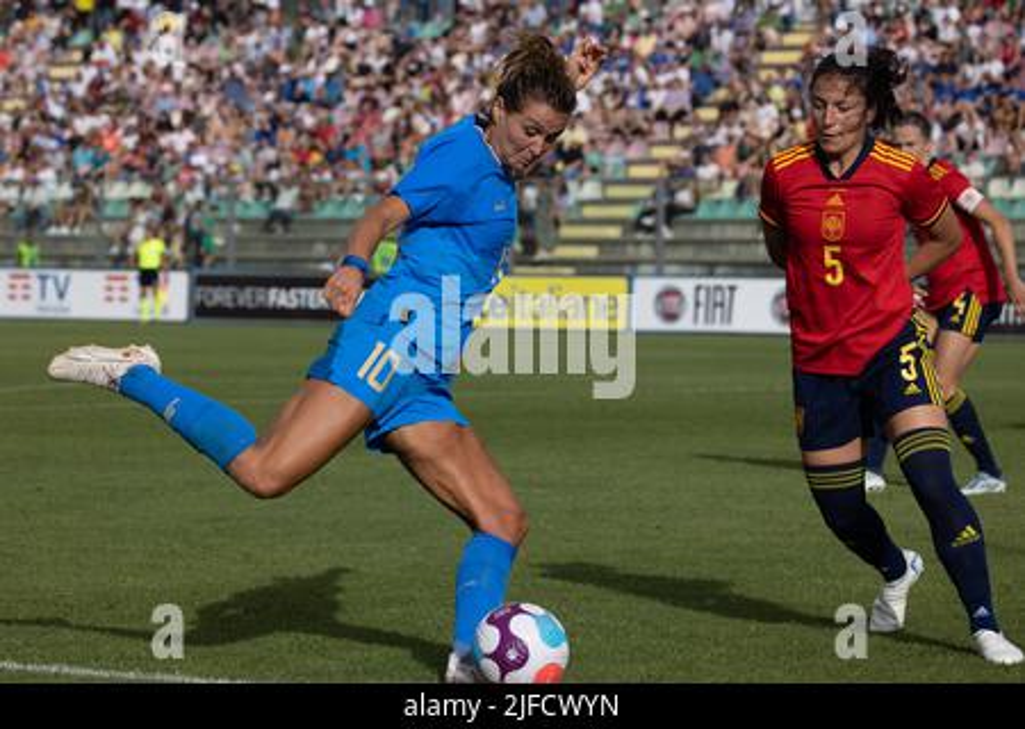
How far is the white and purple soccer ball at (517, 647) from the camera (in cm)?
692.6
